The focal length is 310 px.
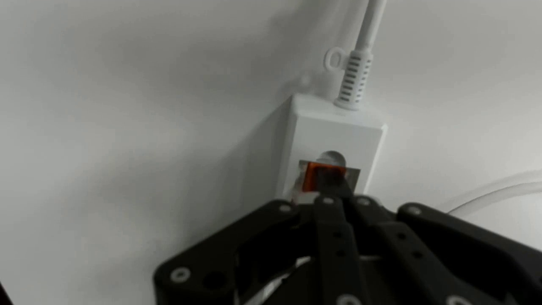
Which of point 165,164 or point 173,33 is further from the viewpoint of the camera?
point 165,164

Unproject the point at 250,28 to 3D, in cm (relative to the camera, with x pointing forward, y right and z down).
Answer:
(17.6, -1.3, -7.1)

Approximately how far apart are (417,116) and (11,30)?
0.818ft

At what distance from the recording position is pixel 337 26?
17.2 centimetres

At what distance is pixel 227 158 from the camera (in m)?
0.21

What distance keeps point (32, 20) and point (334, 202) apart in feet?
0.66

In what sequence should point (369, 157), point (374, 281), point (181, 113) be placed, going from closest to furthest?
point (374, 281) < point (369, 157) < point (181, 113)

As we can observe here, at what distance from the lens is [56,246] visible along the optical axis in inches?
10.18

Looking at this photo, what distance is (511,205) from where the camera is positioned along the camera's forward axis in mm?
213

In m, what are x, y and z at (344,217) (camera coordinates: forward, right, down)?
(0.115, 0.027, 0.023)

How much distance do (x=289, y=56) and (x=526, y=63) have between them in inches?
5.23

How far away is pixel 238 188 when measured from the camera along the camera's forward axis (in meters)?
0.22

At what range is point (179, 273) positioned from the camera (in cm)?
8.6

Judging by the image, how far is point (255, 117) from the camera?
0.20 meters

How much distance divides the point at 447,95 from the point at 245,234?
15.2 centimetres

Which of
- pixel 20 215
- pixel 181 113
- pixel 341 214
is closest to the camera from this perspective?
pixel 341 214

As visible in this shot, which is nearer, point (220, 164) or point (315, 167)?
point (315, 167)

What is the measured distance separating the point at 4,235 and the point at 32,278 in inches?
1.94

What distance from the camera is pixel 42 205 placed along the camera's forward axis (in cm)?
24.1

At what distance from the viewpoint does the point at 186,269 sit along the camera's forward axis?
0.09 m

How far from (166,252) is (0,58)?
173mm

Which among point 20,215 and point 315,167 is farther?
point 20,215

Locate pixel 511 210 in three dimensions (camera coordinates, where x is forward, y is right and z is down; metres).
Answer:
(0.214, 0.164, 0.039)
